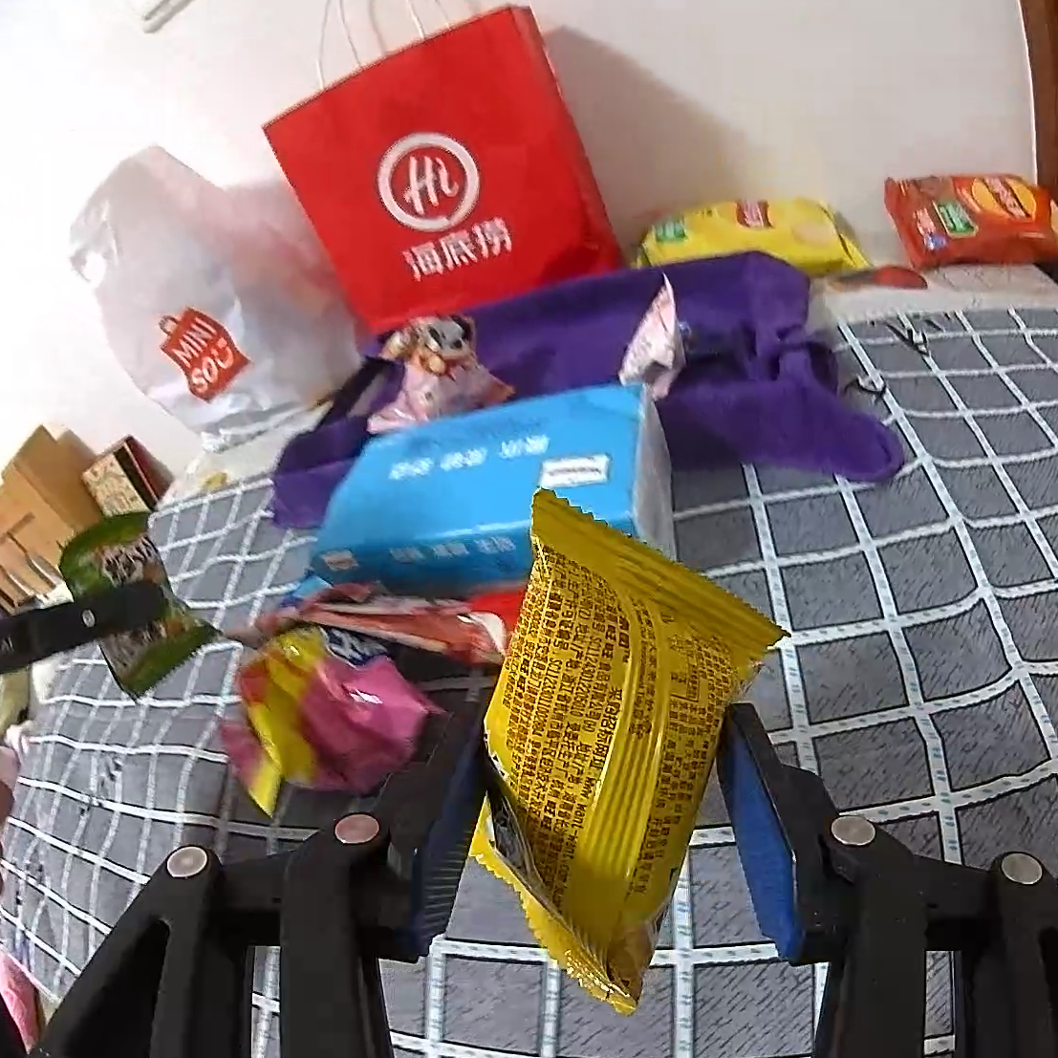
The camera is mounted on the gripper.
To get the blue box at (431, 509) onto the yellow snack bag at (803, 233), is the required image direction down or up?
up

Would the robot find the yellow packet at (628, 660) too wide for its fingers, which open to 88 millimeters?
no

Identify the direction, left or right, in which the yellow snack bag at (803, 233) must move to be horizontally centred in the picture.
left

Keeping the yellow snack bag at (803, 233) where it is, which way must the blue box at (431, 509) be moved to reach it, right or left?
right

